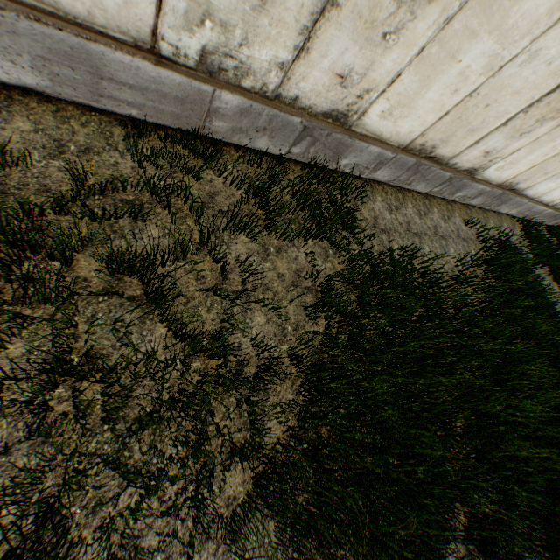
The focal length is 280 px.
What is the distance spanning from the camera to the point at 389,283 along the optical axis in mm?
4184

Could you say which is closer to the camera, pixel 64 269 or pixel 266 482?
pixel 64 269

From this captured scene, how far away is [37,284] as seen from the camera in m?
2.02

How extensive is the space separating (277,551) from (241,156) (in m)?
4.08

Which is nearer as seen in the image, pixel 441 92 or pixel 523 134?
pixel 441 92

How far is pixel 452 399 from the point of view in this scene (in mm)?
3930

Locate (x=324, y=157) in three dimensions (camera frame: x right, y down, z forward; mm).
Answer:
(663, -1832, 4203)

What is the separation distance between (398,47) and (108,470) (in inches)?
180

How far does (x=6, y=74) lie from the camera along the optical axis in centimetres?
233

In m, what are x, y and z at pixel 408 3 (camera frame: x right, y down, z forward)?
(1.14, -2.46, 2.49)

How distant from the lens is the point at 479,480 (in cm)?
381

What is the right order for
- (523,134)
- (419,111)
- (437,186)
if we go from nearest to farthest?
(419,111) → (523,134) → (437,186)

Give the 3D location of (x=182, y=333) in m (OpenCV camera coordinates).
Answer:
(-0.85, 0.47, 2.43)

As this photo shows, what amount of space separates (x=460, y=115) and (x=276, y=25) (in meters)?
3.04

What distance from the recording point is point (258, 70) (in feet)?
9.12

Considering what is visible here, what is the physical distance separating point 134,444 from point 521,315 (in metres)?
7.43

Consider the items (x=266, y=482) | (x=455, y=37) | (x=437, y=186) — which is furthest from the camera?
(x=437, y=186)

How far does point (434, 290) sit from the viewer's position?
15.4 ft

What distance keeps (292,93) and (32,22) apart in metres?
2.22

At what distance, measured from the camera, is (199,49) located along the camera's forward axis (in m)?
2.49

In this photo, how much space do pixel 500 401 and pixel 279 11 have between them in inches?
233

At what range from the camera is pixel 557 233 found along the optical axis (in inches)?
428

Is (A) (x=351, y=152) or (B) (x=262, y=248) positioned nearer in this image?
(B) (x=262, y=248)
